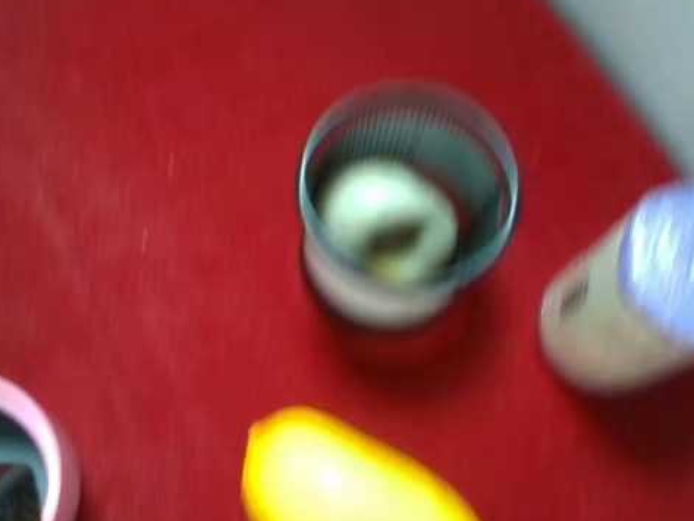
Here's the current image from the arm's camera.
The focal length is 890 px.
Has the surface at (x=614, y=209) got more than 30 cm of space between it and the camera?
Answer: Yes
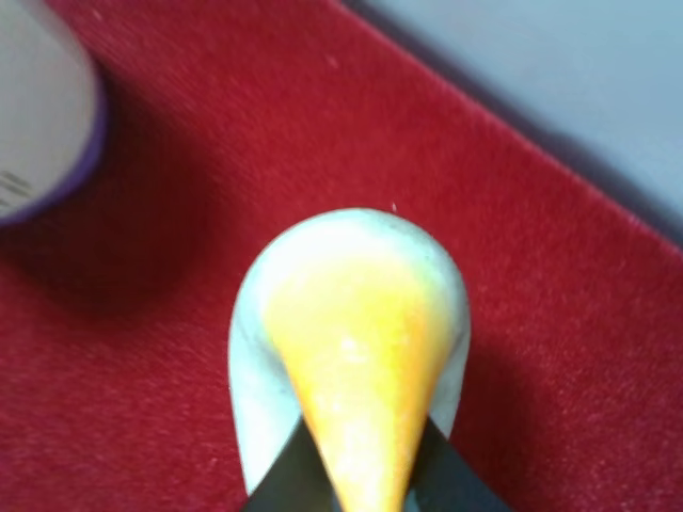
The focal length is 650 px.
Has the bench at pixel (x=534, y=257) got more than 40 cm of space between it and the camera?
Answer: No
